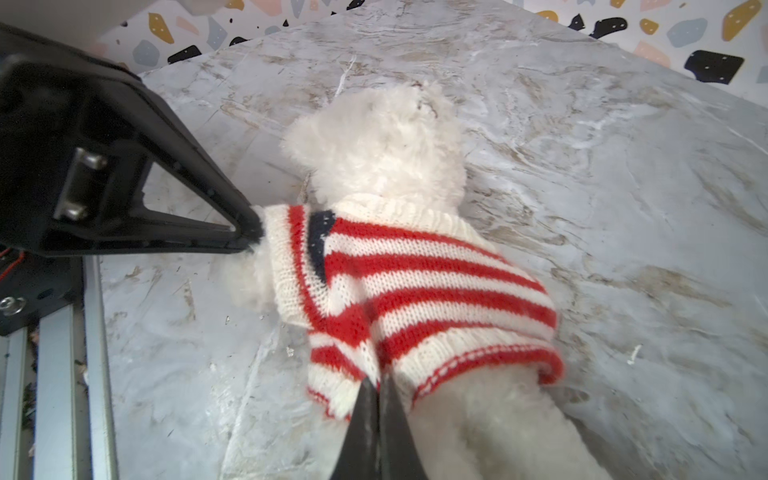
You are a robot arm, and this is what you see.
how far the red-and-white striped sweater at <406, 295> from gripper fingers 3.4 cm
